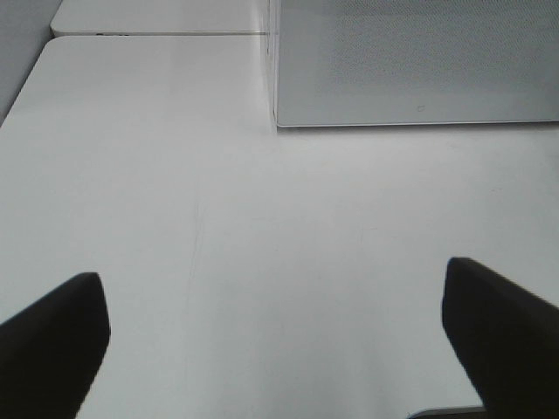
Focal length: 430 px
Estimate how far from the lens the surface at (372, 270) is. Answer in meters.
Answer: About 0.411 meters.
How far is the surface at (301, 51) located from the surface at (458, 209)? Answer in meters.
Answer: About 0.233 meters.
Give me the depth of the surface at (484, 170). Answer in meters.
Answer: About 0.496 meters.
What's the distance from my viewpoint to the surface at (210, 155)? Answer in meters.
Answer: About 0.507 meters.
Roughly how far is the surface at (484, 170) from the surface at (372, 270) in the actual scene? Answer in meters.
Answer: About 0.195 meters.
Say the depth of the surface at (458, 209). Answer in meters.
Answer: About 0.459 meters.
